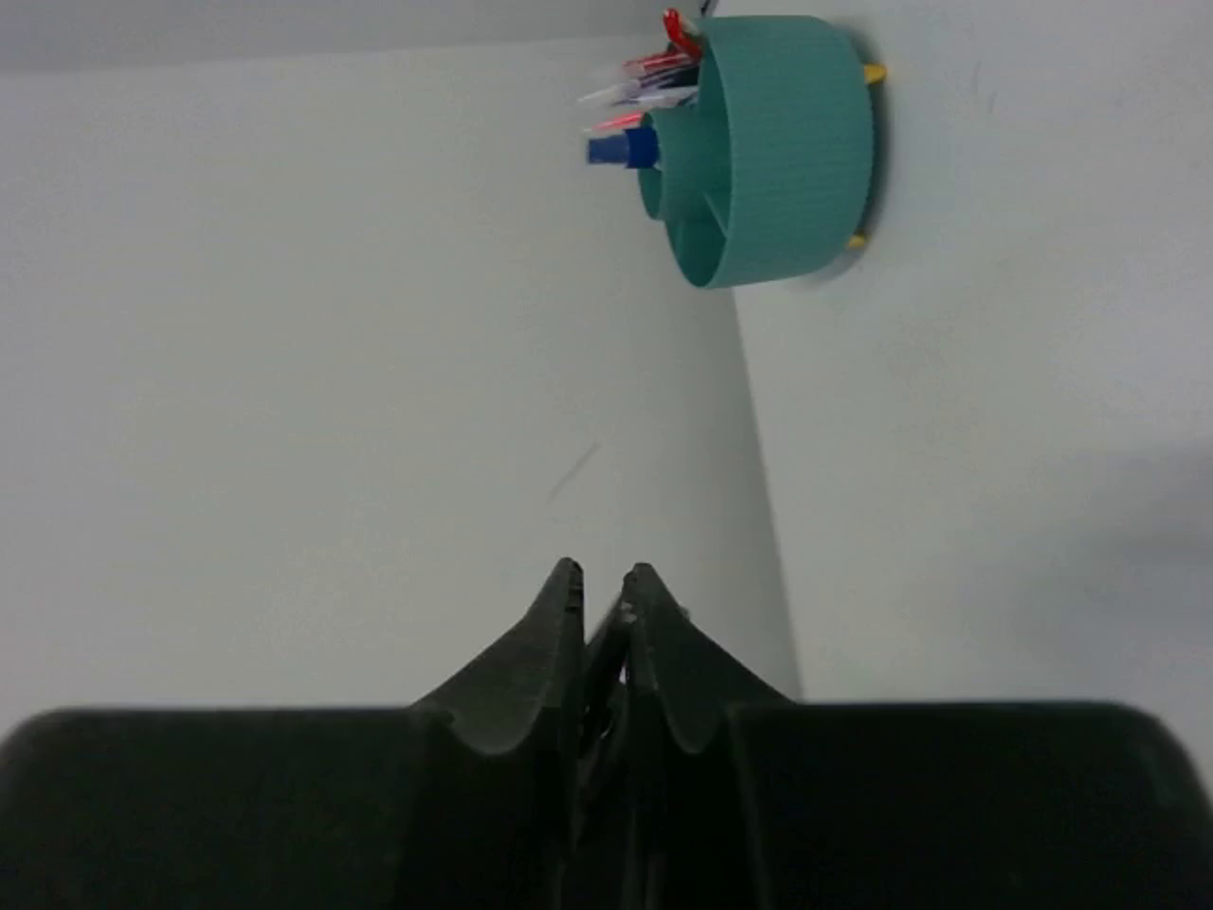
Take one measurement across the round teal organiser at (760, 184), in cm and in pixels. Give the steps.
True span ~ 11.5 cm
Opposite edges: (658, 142), (872, 164)
Span in the image = sqrt((872 - 658)**2 + (164 - 142)**2) = 215 px
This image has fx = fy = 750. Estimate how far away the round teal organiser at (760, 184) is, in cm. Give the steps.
Distance from the camera = focal length * true span / span in the image = 750 * 11.5 / 215 = 40.1 cm
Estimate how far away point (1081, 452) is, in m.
0.303
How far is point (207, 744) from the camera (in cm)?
3.3
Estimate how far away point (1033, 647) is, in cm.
35.1
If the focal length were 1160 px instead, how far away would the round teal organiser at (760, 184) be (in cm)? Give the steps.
Distance from the camera = focal length * true span / span in the image = 1160 * 11.5 / 215 = 62.0 cm
